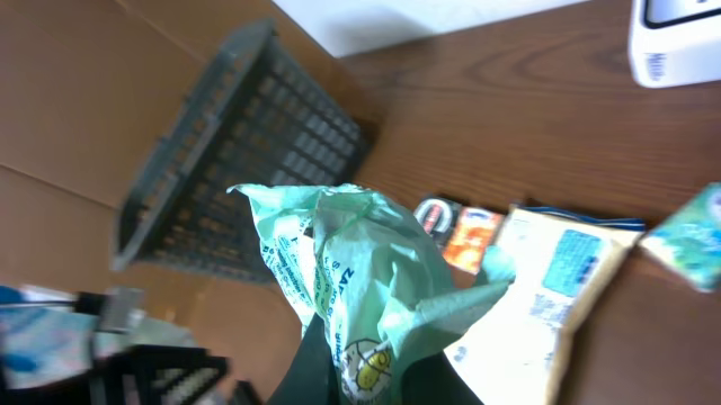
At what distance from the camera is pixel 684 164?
33.1 cm

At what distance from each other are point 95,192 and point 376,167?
1.955ft

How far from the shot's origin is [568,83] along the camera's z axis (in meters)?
0.45

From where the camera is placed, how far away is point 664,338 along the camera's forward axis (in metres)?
0.29

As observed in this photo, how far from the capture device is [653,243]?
0.30 meters

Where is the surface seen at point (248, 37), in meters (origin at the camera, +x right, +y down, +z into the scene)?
(-0.182, -0.273, 0.608)

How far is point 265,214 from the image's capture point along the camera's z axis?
0.349 ft

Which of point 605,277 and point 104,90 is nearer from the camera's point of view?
point 605,277

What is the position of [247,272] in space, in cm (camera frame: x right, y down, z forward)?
(-18.7, 12.2, 62.1)

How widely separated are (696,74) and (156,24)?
89.0 cm

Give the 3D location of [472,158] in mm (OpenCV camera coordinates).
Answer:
(160, -59, 507)

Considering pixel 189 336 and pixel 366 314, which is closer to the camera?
pixel 366 314

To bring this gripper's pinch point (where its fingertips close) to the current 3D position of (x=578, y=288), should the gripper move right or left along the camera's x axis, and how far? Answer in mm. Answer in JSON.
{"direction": "right", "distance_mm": 184}

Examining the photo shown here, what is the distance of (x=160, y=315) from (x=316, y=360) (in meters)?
0.98

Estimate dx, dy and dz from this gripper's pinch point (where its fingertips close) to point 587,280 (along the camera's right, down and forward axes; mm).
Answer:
(192, 32, 208)

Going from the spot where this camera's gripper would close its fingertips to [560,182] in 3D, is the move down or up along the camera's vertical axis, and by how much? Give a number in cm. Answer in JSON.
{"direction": "up", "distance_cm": 5.5}

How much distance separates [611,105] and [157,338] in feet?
3.26

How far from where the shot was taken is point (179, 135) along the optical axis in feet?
2.29

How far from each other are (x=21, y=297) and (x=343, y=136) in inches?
28.50

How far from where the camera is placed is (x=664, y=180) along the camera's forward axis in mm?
336

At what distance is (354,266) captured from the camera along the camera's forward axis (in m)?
0.07

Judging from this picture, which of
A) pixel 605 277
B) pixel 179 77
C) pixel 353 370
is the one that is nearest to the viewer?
pixel 353 370

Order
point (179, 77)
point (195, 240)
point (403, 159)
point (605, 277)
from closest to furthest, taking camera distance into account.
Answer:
point (605, 277) < point (195, 240) < point (403, 159) < point (179, 77)

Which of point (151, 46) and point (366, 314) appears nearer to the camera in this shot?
point (366, 314)

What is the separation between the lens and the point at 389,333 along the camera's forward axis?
0.222 ft

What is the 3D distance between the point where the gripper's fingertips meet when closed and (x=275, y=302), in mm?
631

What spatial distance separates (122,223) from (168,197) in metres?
0.21
